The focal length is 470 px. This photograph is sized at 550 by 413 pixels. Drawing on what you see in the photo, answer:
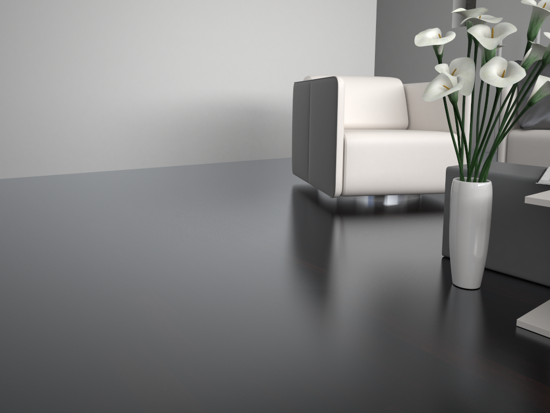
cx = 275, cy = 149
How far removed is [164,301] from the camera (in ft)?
4.09

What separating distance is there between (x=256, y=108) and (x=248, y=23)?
0.74 meters

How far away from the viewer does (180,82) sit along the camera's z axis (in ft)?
12.5

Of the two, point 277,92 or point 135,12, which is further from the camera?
point 277,92

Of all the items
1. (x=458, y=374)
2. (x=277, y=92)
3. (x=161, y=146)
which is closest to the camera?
(x=458, y=374)

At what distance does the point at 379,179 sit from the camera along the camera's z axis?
2393 millimetres

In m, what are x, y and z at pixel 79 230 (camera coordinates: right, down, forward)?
(-0.79, 0.33, 1.91)

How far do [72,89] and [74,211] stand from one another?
54.6 inches

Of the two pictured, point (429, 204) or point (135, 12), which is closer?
point (429, 204)

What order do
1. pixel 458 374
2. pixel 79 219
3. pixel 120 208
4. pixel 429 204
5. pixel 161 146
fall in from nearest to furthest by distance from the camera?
pixel 458 374 < pixel 79 219 < pixel 120 208 < pixel 429 204 < pixel 161 146

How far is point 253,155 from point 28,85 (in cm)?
192

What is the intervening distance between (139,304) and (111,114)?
2.53 meters

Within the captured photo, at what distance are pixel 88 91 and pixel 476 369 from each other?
3129 millimetres

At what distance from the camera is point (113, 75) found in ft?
11.5

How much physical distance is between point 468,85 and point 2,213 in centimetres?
206

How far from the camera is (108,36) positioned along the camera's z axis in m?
3.45

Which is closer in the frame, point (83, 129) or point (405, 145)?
point (405, 145)

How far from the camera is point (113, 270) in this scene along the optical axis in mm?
1471

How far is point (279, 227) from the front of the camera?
200cm

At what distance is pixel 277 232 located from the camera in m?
1.93

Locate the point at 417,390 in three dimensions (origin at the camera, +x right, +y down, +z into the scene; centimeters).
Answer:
(26, 44, 87)

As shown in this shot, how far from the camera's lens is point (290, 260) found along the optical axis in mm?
1589

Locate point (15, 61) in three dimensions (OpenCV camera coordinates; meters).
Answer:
(-1.71, -0.58, 3.11)
